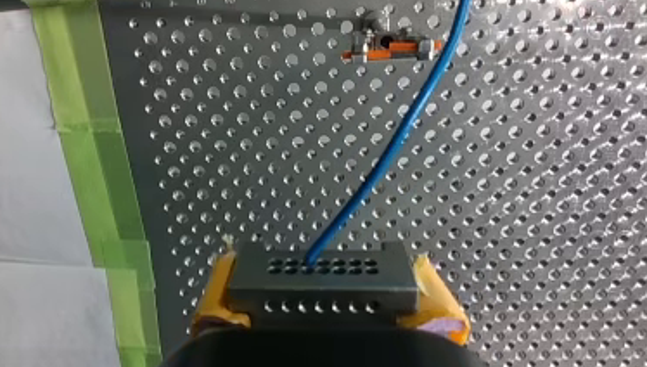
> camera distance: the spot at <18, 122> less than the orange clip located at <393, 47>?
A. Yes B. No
B.
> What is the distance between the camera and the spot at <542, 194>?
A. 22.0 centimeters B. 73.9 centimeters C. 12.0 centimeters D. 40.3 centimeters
D.
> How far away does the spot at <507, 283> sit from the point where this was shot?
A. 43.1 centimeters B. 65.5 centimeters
A.
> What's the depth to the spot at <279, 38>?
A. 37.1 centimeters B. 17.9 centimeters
A.
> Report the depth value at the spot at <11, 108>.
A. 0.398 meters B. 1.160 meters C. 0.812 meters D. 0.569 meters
A.
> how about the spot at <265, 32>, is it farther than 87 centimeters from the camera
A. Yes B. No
B.
